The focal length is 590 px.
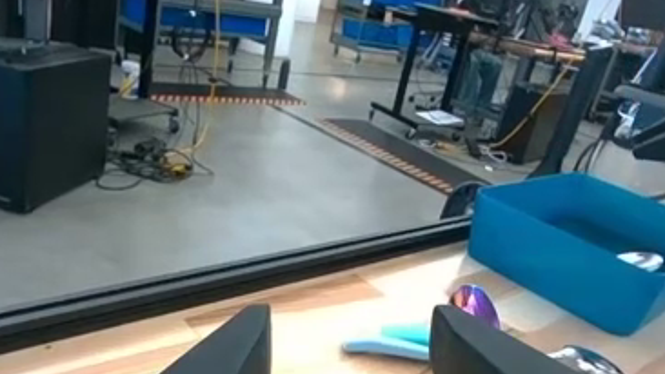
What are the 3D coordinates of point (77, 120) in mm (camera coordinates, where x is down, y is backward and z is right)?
(-277, -2428, -1073)

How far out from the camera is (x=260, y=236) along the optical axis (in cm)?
251.9

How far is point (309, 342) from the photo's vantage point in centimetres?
40.4

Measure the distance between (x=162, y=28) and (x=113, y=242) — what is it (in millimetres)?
2124

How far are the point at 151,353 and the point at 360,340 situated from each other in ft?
0.462

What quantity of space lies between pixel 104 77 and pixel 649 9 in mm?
3876

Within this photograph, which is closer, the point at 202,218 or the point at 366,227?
the point at 202,218

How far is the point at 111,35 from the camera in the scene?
3316 millimetres

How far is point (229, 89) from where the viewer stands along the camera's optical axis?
15.513 ft

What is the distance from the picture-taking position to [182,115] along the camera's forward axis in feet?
13.041

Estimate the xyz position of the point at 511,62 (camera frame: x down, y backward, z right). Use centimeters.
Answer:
(-100.3, -494.3, 144.3)

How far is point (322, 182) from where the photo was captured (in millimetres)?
3336

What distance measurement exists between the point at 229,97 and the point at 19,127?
105.34 inches

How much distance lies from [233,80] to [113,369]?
4.753 m

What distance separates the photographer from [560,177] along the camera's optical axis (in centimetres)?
72.8

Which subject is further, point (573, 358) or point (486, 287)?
point (486, 287)

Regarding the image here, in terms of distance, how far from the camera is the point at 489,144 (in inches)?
183.25

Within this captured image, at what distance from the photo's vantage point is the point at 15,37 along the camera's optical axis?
255.9 centimetres

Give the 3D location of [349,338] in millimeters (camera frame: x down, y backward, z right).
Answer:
(109, -419, 12)

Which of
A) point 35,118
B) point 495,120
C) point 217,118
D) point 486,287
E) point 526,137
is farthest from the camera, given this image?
point 495,120

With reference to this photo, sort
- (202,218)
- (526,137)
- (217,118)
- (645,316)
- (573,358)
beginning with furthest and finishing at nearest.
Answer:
(526,137)
(217,118)
(202,218)
(645,316)
(573,358)

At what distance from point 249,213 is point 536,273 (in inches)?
88.89

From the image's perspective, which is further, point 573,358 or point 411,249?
point 411,249
